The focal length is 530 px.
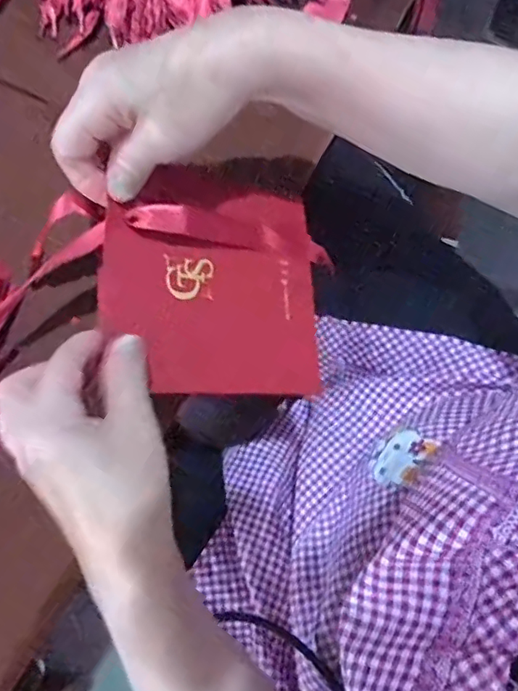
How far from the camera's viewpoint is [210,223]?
0.33 m

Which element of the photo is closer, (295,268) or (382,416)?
(295,268)

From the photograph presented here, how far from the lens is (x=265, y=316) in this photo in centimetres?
34.6

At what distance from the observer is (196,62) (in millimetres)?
264

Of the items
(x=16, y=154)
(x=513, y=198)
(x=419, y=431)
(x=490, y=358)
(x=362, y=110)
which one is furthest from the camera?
(x=16, y=154)

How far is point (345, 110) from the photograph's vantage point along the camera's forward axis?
11.68 inches

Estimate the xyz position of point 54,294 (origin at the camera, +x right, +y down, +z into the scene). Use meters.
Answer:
(-0.151, -0.038, 0.395)

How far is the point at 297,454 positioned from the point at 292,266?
15.7 centimetres

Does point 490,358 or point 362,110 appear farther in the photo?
point 490,358

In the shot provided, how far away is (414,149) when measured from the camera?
0.32 m

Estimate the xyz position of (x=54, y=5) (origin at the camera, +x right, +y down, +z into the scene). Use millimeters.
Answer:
(-163, -272, 427)

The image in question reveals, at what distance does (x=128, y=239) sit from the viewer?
1.032 feet

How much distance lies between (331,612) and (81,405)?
0.673 feet

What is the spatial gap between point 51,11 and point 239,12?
0.24 m

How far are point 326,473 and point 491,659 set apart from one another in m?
0.22

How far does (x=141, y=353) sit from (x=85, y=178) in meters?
0.11

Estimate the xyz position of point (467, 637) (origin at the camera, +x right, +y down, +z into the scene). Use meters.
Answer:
(0.083, 0.116, 0.213)

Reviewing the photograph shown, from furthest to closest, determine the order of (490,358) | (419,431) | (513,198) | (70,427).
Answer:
(490,358)
(419,431)
(513,198)
(70,427)

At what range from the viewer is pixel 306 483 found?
1.358 feet

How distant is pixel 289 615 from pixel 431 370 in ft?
0.68

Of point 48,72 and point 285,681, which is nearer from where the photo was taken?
point 285,681

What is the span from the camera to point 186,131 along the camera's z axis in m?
0.28

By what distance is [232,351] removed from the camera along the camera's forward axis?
0.33m
